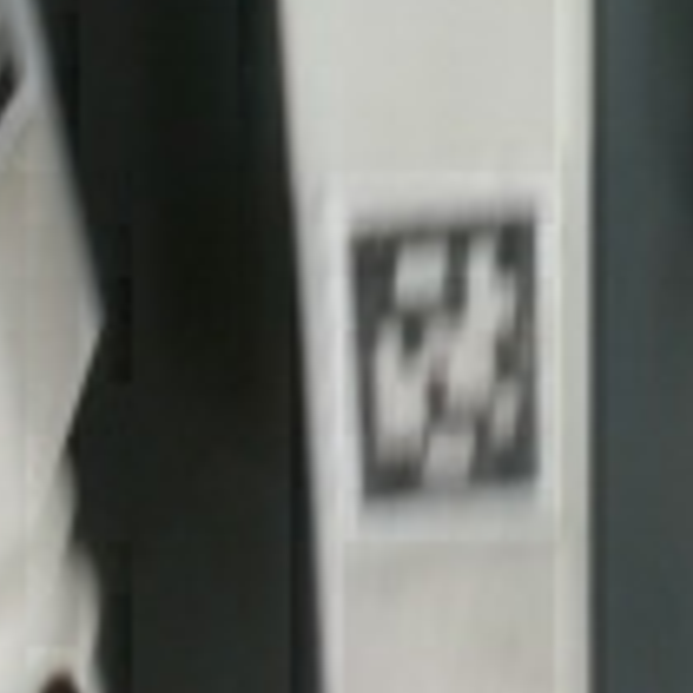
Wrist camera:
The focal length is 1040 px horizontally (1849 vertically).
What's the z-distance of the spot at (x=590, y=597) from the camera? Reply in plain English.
Seen from the camera, the spot at (x=590, y=597) lies at a depth of 15.5 centimeters.

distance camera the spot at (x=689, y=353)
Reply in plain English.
Measured from the camera, the spot at (x=689, y=353) is 14.5 centimeters away.

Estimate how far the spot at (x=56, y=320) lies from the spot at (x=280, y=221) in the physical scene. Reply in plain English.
Going straight from the spot at (x=280, y=221) to the spot at (x=56, y=320) covers 3.0 centimeters.

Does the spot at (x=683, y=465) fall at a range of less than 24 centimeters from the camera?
yes

